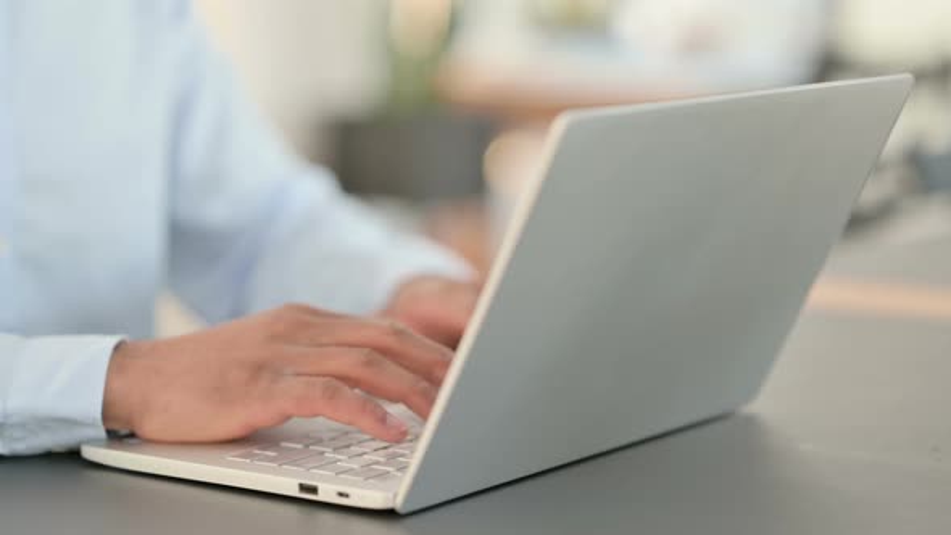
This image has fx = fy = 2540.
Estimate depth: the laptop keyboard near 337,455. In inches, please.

49.3 in or so.

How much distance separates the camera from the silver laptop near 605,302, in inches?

Roughly 47.4 in from the viewpoint.

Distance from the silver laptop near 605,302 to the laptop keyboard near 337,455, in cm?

Close to 15.8 cm.

